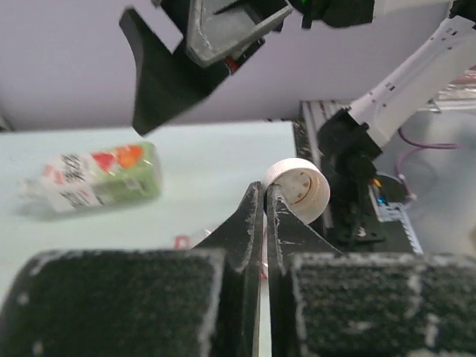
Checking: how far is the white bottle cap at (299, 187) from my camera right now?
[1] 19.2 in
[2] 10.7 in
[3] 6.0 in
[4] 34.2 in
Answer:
[3] 6.0 in
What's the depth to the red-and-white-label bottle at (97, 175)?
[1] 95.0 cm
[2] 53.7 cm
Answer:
[2] 53.7 cm
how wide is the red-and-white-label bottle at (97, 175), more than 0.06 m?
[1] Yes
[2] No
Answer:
[1] Yes
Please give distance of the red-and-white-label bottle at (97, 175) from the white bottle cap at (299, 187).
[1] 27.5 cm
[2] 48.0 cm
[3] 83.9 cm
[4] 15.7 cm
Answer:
[2] 48.0 cm
